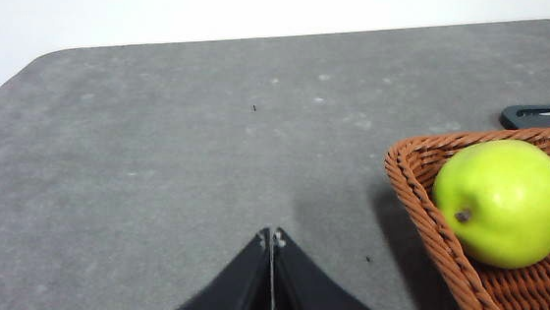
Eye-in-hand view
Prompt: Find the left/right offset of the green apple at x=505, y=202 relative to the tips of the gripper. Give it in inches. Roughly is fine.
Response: right: 5 in

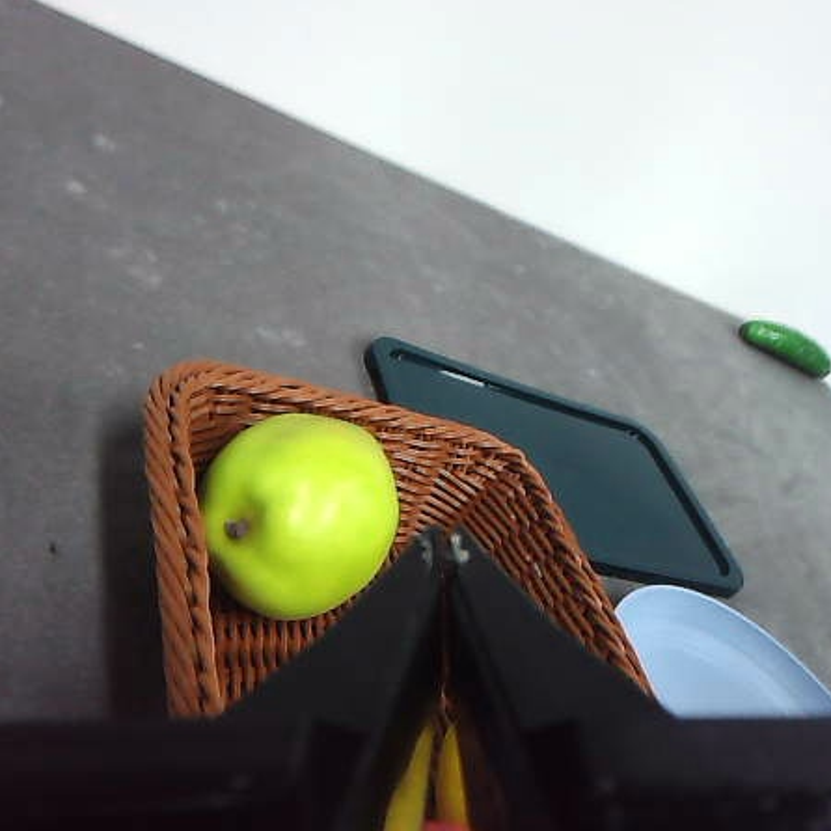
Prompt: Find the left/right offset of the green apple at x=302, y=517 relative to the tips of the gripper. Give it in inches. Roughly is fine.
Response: left: 2 in

